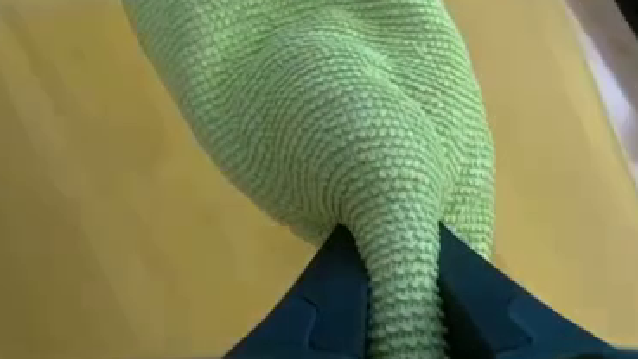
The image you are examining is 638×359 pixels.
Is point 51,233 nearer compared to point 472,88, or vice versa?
point 472,88

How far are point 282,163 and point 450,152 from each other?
0.110ft

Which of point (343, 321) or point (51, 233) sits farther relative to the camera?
point (51, 233)

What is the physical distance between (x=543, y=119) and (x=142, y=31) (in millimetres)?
161

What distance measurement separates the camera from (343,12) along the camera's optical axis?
0.392 ft

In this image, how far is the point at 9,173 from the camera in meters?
0.170

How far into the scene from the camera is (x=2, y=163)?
170mm

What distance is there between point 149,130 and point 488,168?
111 millimetres

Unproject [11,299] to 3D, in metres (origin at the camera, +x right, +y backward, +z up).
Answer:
(-0.087, -0.163, -0.034)

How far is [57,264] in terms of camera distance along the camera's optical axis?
16.8cm

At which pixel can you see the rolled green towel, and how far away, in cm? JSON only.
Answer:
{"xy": [331, 81], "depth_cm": 10.5}

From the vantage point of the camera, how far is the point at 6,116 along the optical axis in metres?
0.172

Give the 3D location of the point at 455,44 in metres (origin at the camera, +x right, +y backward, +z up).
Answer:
(0.030, -0.122, 0.030)

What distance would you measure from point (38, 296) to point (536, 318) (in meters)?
0.146

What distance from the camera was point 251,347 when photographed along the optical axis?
0.062 metres

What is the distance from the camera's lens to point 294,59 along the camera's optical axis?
11.0 cm

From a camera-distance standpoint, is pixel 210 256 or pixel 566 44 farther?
pixel 566 44

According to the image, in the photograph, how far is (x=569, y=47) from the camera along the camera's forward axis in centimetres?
23.1
